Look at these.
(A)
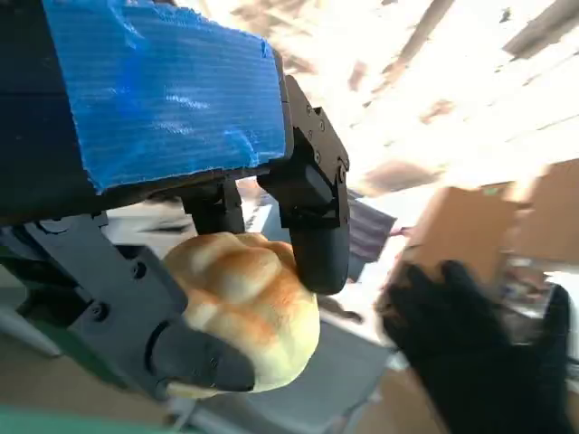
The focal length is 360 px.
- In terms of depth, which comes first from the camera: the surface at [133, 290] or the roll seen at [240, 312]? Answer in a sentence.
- The surface at [133, 290] is in front.
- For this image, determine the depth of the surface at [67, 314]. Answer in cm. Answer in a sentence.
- That's 6.6 centimeters.
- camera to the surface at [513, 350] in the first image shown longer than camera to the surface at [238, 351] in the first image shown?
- yes
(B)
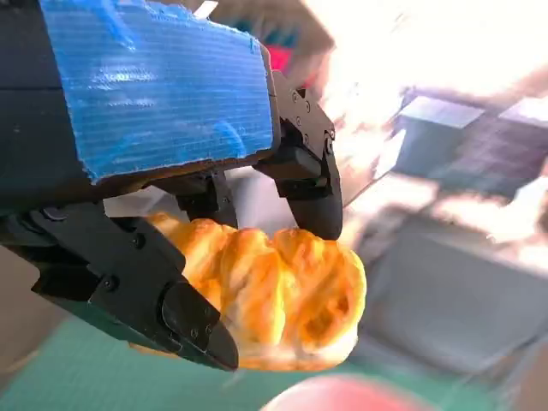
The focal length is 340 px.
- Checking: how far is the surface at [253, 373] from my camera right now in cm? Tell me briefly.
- 38.8 centimeters.
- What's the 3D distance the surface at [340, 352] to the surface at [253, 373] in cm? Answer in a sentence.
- My estimate is 31.9 centimeters.
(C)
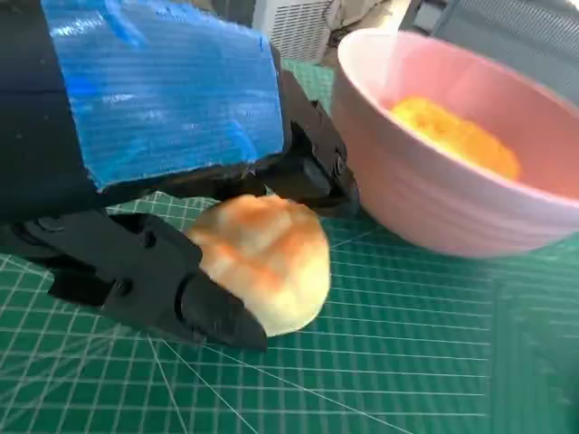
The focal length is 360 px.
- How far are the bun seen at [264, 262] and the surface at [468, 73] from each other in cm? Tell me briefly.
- Roughly 25.6 centimeters in a straight line.
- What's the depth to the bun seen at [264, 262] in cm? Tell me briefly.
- Around 14.8 centimeters.
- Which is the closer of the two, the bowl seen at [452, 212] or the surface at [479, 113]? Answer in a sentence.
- That's the bowl seen at [452, 212].
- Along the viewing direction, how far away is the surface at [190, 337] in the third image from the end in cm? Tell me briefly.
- About 8.4 centimeters.
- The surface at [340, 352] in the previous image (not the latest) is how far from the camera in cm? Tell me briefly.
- 10.8 centimeters from the camera.
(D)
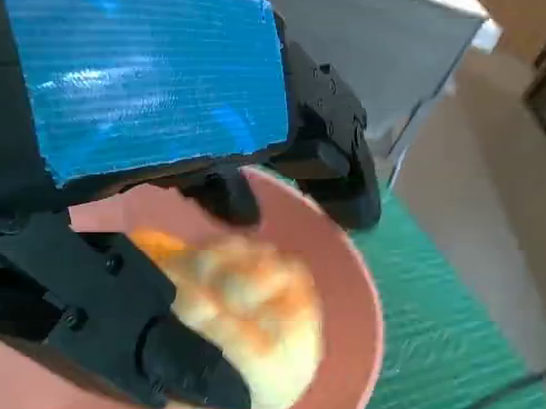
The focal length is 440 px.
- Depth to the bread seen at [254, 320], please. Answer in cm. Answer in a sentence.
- It's roughly 18.2 centimeters from the lens.
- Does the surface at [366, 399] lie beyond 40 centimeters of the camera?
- no
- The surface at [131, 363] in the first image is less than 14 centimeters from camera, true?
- yes
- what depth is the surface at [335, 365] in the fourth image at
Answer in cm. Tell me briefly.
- 21.5 centimeters or so.
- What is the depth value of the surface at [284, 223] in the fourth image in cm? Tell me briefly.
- About 27.3 centimeters from the camera.
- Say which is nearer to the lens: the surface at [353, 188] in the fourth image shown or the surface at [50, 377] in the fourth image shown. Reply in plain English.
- Should be the surface at [353, 188] in the fourth image shown.
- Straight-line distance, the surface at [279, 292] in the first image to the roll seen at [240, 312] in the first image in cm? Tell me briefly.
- Somewhere around 1.7 centimeters.
